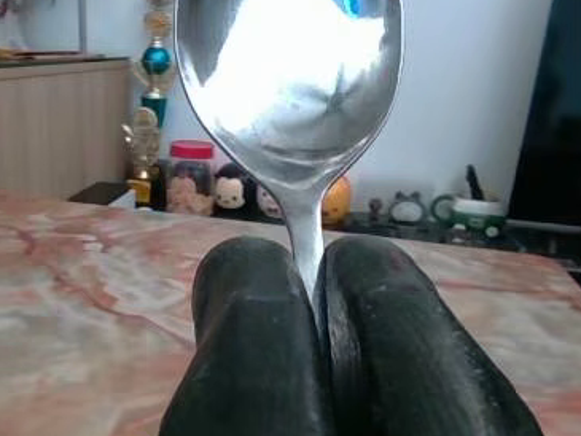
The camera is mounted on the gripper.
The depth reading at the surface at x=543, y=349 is 0.55 m.
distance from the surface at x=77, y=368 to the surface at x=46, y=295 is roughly 0.14 m
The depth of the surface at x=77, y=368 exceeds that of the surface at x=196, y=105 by 0.32 m.
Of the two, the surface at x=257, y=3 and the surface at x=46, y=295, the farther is the surface at x=46, y=295.
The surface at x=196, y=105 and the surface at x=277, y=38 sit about 0.02 m from each other.
